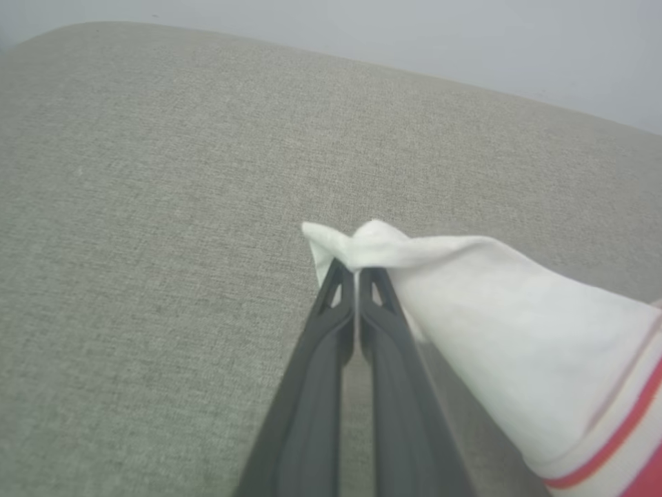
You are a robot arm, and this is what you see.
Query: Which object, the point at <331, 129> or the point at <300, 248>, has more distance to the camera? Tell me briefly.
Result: Looks like the point at <331, 129>.
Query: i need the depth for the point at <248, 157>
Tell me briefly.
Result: I'd say 224 mm.
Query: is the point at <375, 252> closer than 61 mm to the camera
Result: no
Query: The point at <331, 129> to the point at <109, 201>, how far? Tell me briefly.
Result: 147 mm
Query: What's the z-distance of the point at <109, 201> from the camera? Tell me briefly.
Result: Somewhere near 195 mm.
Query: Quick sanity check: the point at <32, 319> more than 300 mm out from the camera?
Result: no
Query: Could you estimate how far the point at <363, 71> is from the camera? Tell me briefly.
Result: 339 mm from the camera.
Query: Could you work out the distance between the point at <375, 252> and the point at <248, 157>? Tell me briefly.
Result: Just about 162 mm.
